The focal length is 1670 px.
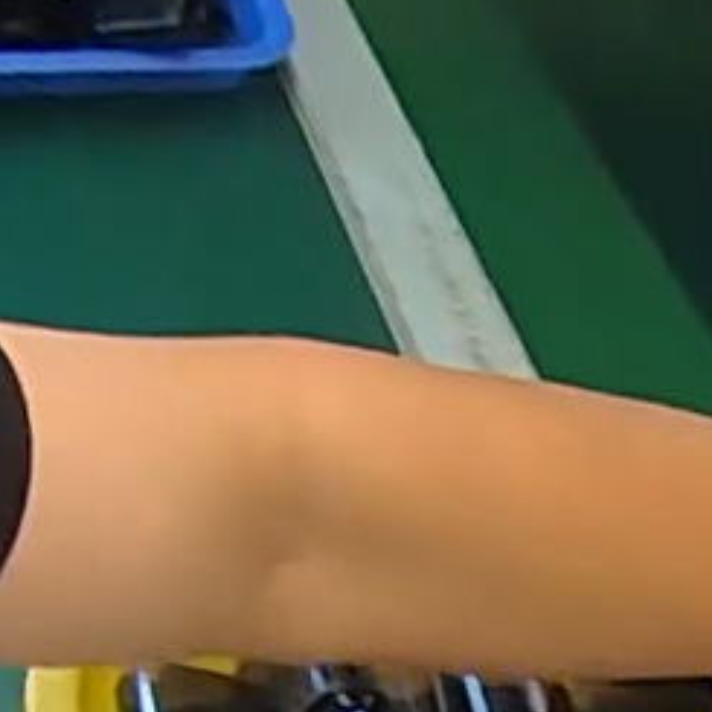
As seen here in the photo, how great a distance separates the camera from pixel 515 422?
0.387m

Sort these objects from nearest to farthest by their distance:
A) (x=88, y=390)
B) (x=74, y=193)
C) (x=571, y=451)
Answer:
1. (x=88, y=390)
2. (x=571, y=451)
3. (x=74, y=193)

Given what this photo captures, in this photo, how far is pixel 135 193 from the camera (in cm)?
75.1

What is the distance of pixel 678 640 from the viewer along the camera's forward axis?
41.9 centimetres

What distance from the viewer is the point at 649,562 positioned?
15.97 inches

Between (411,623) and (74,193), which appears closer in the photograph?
(411,623)

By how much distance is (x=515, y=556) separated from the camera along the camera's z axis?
38.8 cm

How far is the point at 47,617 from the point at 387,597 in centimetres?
8.0

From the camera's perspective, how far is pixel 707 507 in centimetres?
41.0

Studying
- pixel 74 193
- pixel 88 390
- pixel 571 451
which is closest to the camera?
pixel 88 390

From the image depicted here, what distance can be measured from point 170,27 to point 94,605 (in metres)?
0.456

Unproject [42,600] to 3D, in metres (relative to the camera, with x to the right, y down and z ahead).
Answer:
(-0.067, 0.052, 0.351)

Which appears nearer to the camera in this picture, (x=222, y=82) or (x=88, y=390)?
(x=88, y=390)

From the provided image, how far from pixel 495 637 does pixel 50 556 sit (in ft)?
0.363

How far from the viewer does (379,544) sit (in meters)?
0.377

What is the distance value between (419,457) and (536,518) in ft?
0.108

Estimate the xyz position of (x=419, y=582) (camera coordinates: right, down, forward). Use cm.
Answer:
(1.5, 5.2, 38.3)

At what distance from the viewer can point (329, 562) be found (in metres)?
0.376

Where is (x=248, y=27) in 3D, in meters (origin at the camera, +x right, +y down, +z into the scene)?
(-0.053, -0.160, 0.824)

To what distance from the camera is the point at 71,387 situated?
0.355 m

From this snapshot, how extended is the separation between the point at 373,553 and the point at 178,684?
0.140m

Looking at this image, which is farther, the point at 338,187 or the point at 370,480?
the point at 338,187

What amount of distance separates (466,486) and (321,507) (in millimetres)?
34
